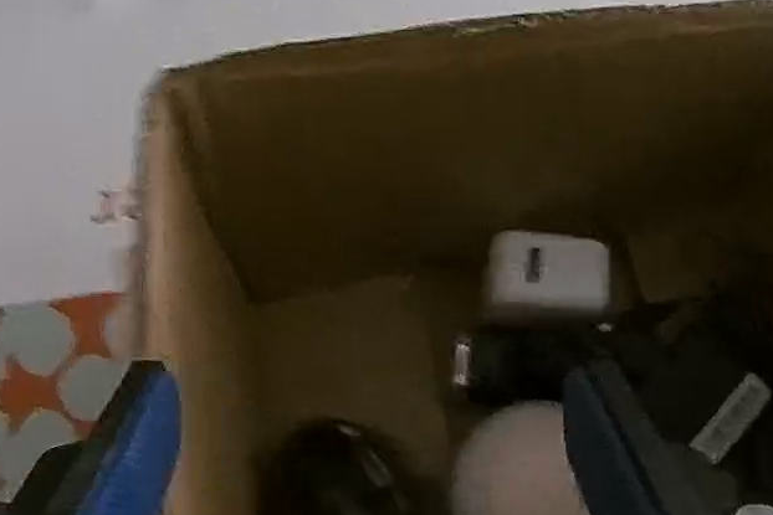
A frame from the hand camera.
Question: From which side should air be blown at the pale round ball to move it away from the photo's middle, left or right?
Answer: Left

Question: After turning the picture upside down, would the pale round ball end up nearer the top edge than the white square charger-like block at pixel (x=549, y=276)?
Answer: Yes

